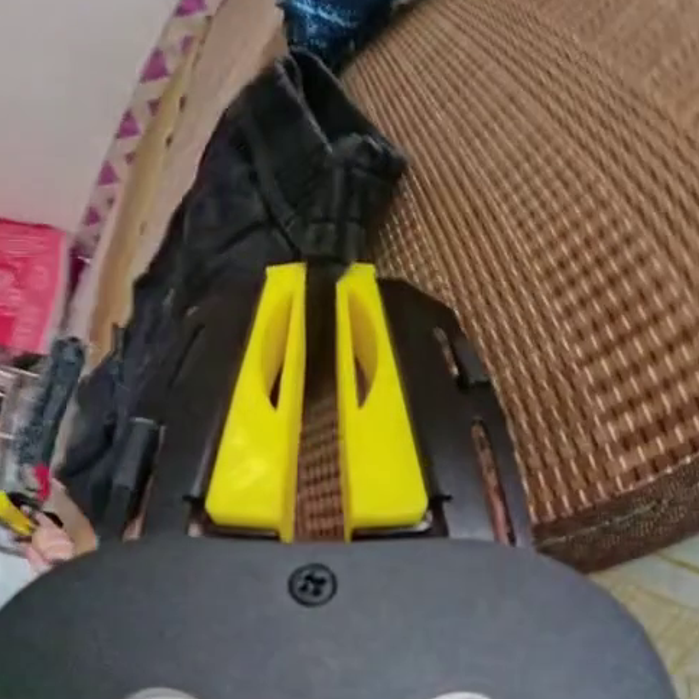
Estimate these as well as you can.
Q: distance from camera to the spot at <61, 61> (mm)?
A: 1549mm
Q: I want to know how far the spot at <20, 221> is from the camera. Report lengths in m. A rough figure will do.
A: 2.53m
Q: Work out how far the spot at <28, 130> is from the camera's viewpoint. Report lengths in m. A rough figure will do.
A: 1.88m
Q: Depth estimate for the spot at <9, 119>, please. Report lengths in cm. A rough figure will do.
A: 176cm
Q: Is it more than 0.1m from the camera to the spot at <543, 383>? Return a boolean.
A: true
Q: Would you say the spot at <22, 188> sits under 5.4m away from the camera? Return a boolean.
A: true
